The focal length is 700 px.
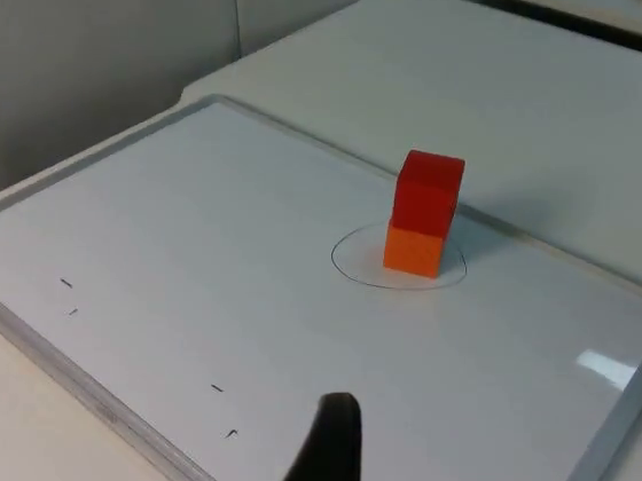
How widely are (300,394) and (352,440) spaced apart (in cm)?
44.8

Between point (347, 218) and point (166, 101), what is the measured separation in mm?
378

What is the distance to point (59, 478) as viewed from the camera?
48.6 cm

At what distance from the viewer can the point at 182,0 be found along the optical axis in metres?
0.897

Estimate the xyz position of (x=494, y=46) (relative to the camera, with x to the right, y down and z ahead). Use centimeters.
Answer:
(24.7, -27.7, 100.2)

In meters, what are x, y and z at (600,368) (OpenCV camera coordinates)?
(0.219, 0.100, 0.553)

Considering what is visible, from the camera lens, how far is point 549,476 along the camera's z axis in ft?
1.577

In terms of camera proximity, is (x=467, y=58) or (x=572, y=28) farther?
(x=572, y=28)

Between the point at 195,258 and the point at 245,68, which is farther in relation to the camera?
the point at 245,68

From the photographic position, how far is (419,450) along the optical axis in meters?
0.496

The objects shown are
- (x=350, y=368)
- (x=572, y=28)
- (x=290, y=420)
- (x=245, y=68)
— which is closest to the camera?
(x=290, y=420)

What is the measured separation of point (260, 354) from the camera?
1.847 ft

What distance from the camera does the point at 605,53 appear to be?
3.216 feet

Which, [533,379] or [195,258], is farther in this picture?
[195,258]

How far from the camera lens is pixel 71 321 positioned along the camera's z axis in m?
0.592

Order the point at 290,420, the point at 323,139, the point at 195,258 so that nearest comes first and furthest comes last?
the point at 290,420
the point at 195,258
the point at 323,139

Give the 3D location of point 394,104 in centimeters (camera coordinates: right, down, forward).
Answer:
(9.3, -17.0, 87.9)

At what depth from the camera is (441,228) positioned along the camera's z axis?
590 millimetres

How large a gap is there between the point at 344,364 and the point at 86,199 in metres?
0.336

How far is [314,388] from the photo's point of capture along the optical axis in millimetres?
536

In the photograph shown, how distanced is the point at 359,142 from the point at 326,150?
0.049m

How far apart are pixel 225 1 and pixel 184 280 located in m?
0.479

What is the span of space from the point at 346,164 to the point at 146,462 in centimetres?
39.3
